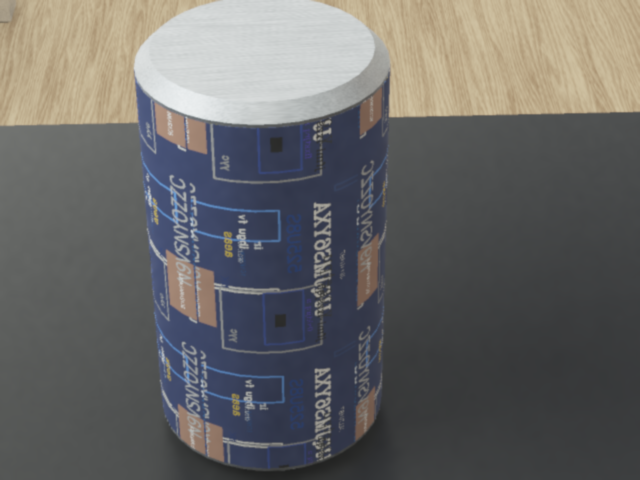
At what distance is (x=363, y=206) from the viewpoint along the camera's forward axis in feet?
1.258

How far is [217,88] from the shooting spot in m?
0.361

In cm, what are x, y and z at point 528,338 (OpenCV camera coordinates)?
(6.7, 3.2, 47.5)

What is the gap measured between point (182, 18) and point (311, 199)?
64 millimetres

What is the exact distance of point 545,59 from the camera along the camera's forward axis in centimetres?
193.9

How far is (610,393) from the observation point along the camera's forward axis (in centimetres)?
45.3

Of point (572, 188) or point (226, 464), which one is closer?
point (226, 464)

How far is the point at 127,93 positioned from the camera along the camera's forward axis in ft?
6.130

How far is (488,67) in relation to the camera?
1922mm

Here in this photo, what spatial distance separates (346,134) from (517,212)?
18.2 cm

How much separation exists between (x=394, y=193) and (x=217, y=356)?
0.536 ft

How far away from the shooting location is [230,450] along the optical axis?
0.418 meters

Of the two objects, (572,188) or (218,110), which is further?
(572,188)

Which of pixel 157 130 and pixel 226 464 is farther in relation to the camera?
pixel 226 464

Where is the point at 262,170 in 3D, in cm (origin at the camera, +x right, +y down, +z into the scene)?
(-1.4, -1.7, 36.2)

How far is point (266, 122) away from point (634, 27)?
1.737 m

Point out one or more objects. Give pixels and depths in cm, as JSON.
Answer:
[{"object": "can", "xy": [266, 226], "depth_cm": 37.2}]

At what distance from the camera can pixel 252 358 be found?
39.6 cm
